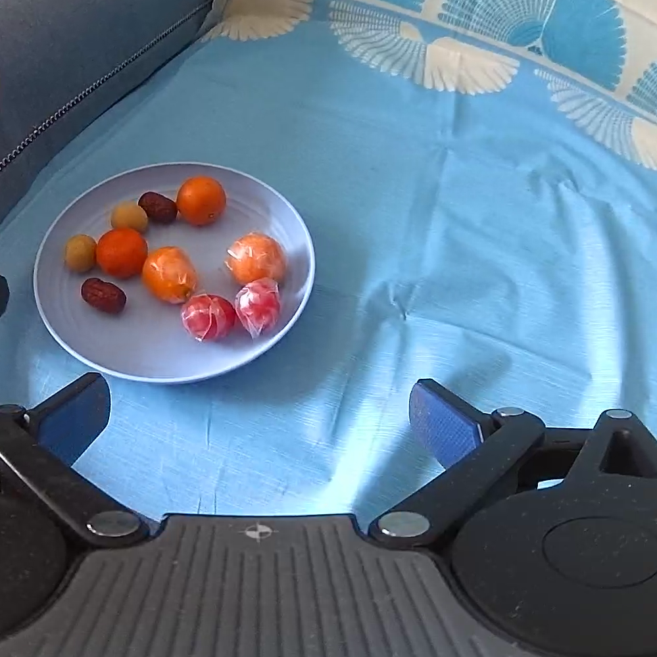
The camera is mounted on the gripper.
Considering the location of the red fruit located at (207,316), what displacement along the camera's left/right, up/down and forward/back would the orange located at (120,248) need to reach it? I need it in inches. right: 3 / down: 2 / back: 1
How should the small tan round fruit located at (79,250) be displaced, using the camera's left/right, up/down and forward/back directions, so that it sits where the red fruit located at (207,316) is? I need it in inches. right: 4 / down: 2 / back: 1
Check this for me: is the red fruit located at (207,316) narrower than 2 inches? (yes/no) Yes
